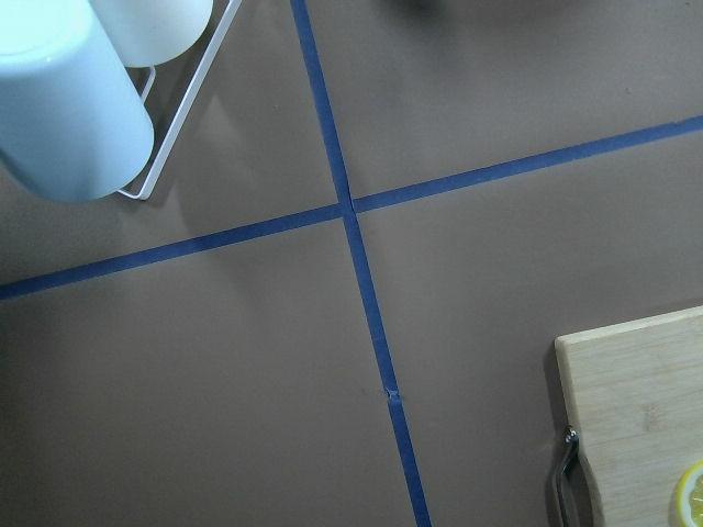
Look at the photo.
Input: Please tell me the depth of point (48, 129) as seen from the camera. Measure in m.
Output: about 0.218 m
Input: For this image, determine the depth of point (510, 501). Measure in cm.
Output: about 36.3 cm
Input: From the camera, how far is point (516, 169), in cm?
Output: about 35.4 cm
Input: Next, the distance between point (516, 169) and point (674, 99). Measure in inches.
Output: about 4.7 in
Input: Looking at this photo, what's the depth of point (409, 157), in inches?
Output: about 13.9 in
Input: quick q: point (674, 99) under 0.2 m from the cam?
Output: no
